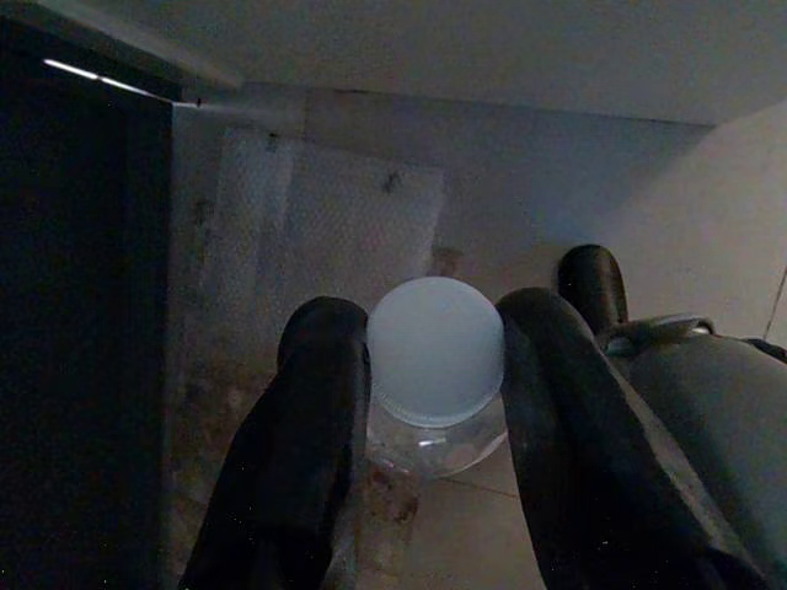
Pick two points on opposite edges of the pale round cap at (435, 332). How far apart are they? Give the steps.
Real size: about 2.9 cm
Endpoints: (435, 277), (435, 427)
Apparent size = 427 - 277 = 150 px
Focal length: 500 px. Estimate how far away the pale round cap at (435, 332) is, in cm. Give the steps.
Distance = focal length * real size / apparent size = 500 * 2.9 / 150 = 9.7 cm
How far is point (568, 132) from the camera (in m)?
0.58
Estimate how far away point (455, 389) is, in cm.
9.6
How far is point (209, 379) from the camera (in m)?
0.76
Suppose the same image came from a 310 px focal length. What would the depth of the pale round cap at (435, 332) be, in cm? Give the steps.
Distance = focal length * real size / apparent size = 310 * 2.9 / 150 = 6.0 cm
